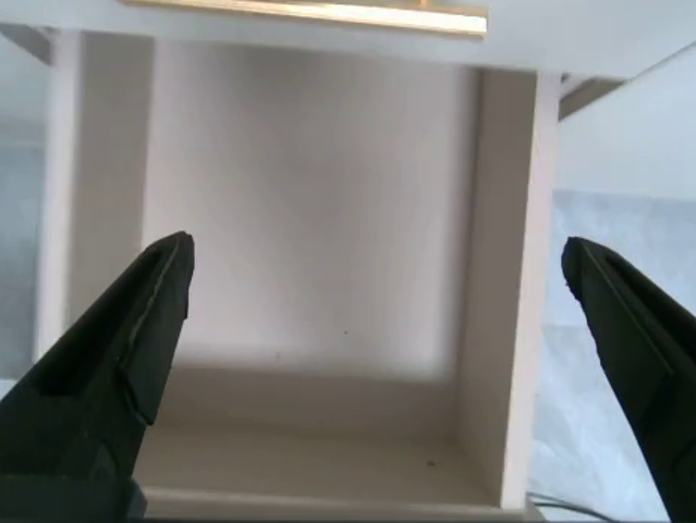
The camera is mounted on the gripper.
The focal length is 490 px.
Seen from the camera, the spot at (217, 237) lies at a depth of 18.4 inches.
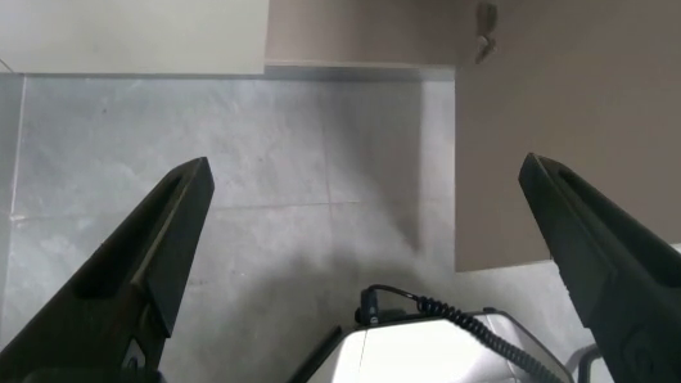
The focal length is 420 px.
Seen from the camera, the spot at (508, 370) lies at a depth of 22.4 inches.
